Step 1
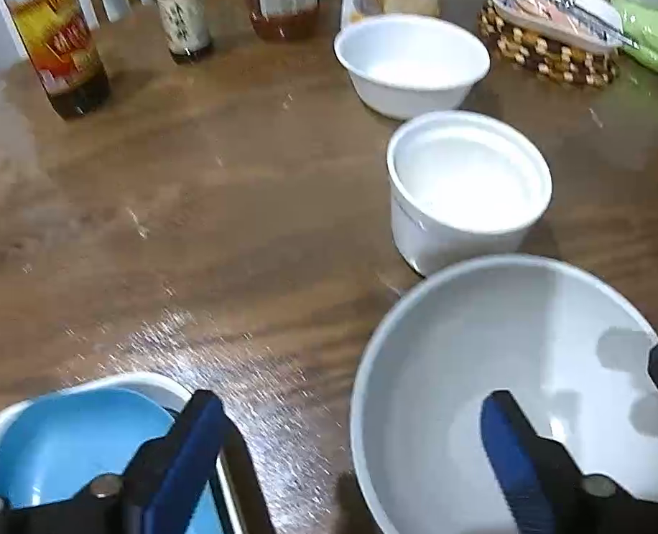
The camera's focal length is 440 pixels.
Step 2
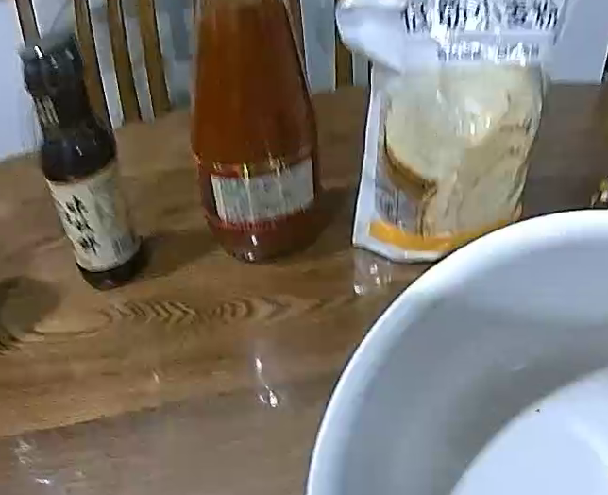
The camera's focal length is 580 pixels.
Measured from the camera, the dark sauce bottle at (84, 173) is 29.9 centimeters away.
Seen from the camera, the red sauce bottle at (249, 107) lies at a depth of 29.3 centimeters.
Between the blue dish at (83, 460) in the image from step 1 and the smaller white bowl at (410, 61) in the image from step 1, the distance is 36.7 centimeters.
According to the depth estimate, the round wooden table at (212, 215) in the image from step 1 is 27.6 centimeters from the camera.
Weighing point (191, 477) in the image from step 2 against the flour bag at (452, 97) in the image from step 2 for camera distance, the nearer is point (191, 477) in the image from step 2.
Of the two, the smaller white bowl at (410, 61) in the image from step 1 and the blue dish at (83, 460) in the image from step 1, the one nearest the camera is the blue dish.
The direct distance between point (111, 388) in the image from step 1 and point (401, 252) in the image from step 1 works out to 16.8 centimeters.
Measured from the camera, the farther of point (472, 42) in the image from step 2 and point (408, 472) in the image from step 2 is point (472, 42) in the image from step 2.
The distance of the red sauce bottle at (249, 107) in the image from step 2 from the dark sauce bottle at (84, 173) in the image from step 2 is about 9.5 centimeters.
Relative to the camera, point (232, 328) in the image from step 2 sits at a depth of 31.3 centimeters.
